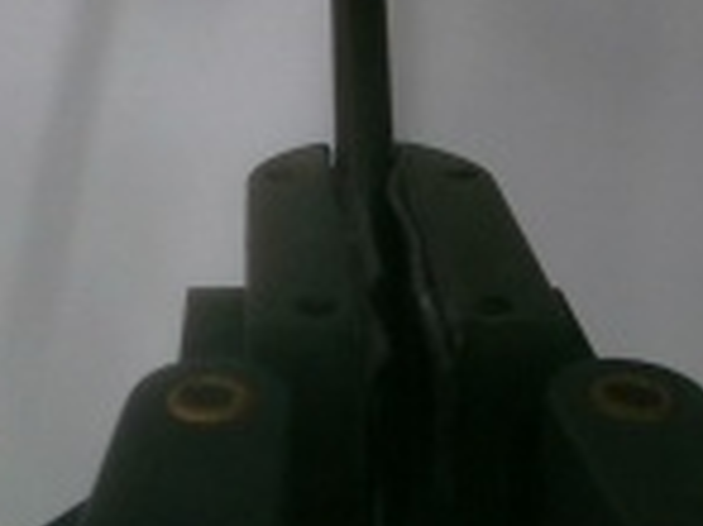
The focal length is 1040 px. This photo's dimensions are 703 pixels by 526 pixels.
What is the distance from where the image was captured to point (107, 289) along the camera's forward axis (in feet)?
0.493

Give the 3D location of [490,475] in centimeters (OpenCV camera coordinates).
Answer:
(1.0, 1.6, 8.1)

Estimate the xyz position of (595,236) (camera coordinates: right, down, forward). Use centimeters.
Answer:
(3.7, -0.4, 16.5)

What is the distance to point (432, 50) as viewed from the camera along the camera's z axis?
0.167 meters

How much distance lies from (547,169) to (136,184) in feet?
0.211

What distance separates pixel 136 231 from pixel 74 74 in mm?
27

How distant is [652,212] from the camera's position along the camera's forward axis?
167 millimetres

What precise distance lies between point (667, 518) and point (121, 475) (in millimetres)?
33

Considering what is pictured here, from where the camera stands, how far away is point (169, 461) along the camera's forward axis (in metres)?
0.066

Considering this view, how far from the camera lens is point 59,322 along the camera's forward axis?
148 millimetres

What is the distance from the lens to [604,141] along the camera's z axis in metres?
0.169

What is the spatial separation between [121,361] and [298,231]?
0.213 feet

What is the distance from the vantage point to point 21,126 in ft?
0.503

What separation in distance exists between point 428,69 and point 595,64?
0.028 meters

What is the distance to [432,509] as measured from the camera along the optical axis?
3.28 inches

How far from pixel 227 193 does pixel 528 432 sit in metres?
0.086

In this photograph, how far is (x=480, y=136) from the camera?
0.165 m

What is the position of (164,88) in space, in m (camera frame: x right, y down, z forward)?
(-0.029, -0.027, 0.158)
